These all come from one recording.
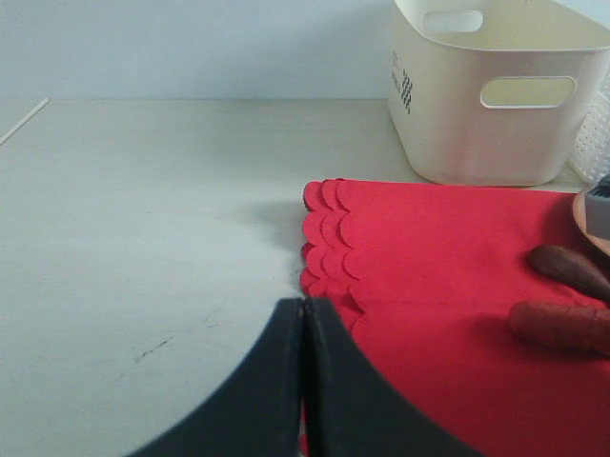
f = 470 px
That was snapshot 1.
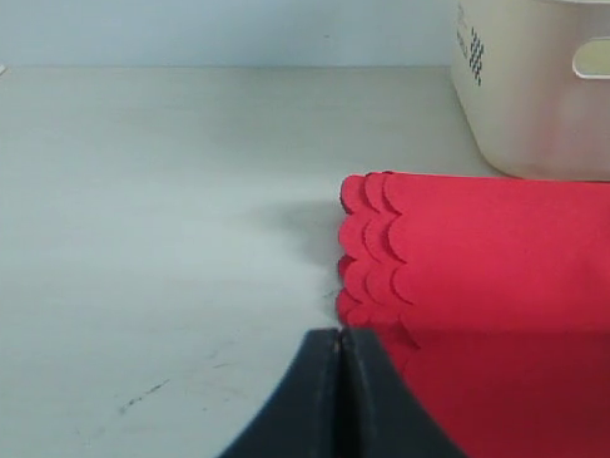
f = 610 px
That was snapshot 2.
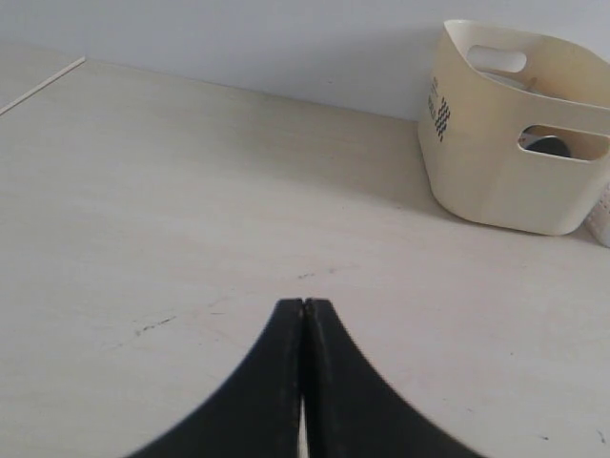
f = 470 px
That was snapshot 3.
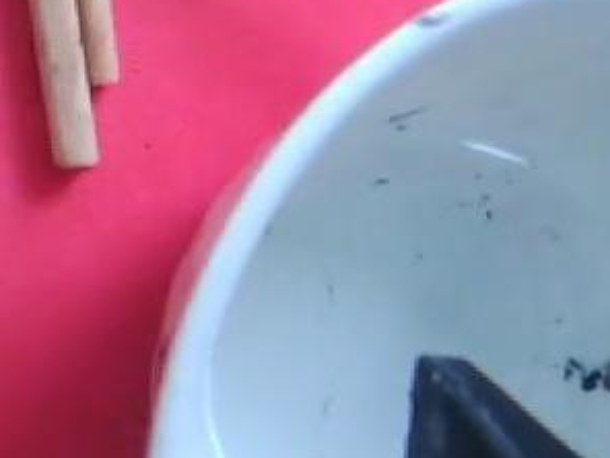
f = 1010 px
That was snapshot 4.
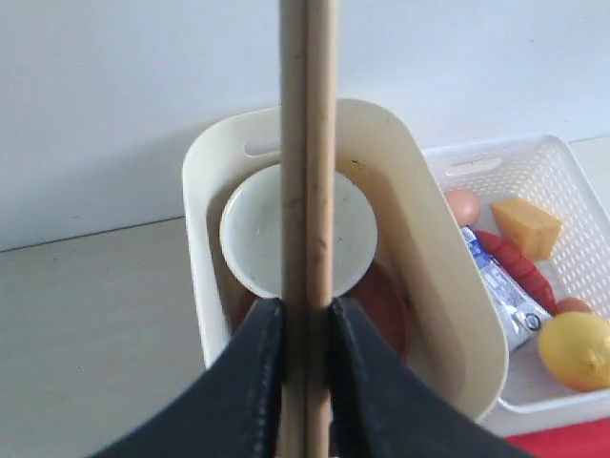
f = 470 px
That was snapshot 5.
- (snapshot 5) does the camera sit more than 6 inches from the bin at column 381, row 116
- Yes.
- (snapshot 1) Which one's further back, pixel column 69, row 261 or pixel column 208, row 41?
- Pixel column 208, row 41.
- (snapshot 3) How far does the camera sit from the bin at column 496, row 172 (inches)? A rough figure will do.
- 17 inches.
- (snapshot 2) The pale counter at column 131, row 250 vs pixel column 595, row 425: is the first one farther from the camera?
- Yes.
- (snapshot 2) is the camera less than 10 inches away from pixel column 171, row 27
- No.
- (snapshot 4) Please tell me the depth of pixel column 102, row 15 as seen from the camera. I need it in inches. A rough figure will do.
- 6 inches.
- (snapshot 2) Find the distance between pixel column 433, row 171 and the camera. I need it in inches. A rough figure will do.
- 19 inches.
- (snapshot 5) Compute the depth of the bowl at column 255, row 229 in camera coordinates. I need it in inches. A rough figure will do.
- 16 inches.
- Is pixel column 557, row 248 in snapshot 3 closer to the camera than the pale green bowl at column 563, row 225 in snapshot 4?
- No.
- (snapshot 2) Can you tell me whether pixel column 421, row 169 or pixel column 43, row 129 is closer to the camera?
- Pixel column 421, row 169.
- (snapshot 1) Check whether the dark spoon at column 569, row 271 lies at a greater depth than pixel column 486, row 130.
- No.
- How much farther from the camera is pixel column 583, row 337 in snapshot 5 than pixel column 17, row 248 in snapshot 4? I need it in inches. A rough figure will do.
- 7 inches.
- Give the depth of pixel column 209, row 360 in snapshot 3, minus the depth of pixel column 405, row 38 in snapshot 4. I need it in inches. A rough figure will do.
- 7 inches.
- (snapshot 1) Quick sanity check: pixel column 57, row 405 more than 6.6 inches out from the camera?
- Yes.
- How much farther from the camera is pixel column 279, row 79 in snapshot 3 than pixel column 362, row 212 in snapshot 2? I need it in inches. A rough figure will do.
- 9 inches.
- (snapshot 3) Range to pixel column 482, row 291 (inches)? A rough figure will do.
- 16 inches.
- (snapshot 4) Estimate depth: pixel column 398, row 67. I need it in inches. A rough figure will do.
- 5 inches.
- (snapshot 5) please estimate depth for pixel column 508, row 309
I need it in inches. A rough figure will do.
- 15 inches.
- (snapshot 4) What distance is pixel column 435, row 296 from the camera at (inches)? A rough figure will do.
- 7 inches.
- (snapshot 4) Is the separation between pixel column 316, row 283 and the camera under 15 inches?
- Yes.
